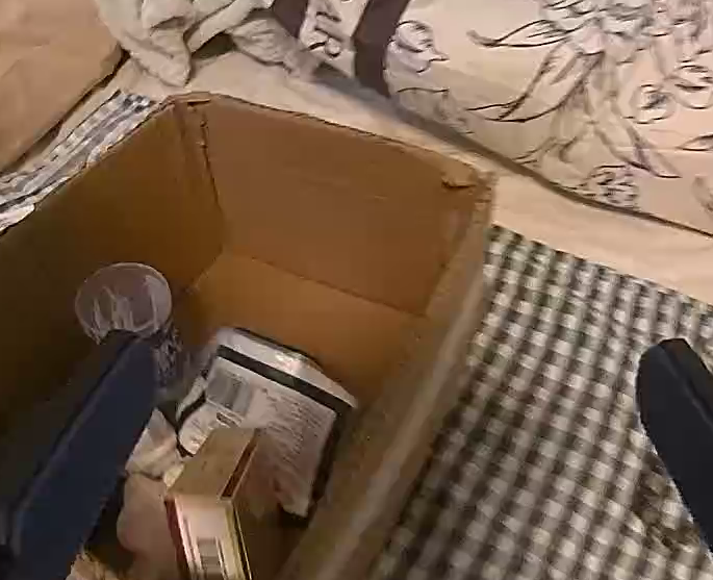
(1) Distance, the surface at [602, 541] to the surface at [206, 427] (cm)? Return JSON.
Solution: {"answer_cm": 24.7}
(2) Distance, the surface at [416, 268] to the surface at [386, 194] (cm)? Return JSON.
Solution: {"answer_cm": 6.1}
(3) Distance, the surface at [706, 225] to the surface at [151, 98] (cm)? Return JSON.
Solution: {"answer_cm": 57.9}
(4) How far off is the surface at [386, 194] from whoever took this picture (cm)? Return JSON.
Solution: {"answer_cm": 38.7}
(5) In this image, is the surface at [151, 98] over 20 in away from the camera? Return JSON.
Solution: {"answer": true}
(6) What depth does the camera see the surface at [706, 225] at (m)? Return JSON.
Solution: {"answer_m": 0.493}
